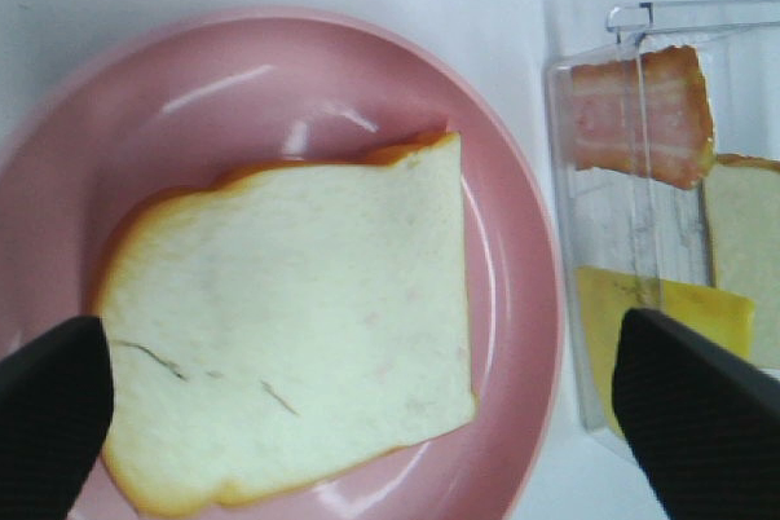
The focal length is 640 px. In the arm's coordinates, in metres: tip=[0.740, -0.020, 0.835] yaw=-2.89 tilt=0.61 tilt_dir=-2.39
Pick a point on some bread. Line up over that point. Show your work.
Bread: pixel (281, 305)
Spot straight below the gripper: (227, 281)
Error right in the picture ~ 0.015 m
Error up in the picture ~ -0.008 m
Picture right, in the arm's axes = (cos(yaw), sin(yaw)) = (cos(-2.89), sin(-2.89)) = (-0.969, -0.249)
Picture up, in the arm's axes = (-sin(yaw), cos(yaw)) = (0.249, -0.969)
Move = error right * picture right + error up * picture up = 0.015 * (-0.969, -0.249) + (-0.008) * (0.249, -0.969) = (-0.017, 0.004) m
Target = tip + move = (0.740, -0.020) + (-0.017, 0.004) = (0.723, -0.016) m
Length of the move = sqrt((-0.017)**2 + 0.004**2) = 0.017 m
Already lined up (within 0.02 m)? 0.017 < 0.02, so yes
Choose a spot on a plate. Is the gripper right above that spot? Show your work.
Plate: pixel (212, 95)
Spot straight below the gripper: (227, 281)
Error right in the picture ~ 0.002 m
Error up in the picture ~ 0.053 m
Picture right, in the arm's axes = (cos(yaw), sin(yaw)) = (cos(-2.89), sin(-2.89)) = (-0.969, -0.249)
Picture up, in the arm's axes = (-sin(yaw), cos(yaw)) = (0.249, -0.969)
Move = error right * picture right + error up * picture up = 0.002 * (-0.969, -0.249) + 0.053 * (0.249, -0.969) = (0.011, -0.052) m
Target = tip + move = (0.740, -0.020) + (0.011, -0.052) = (0.751, -0.072) m
Length of the move = sqrt(0.011**2 + (-0.052)**2) = 0.053 m
Lined up (within 0.02 m)? 0.053 >= 0.02, so no
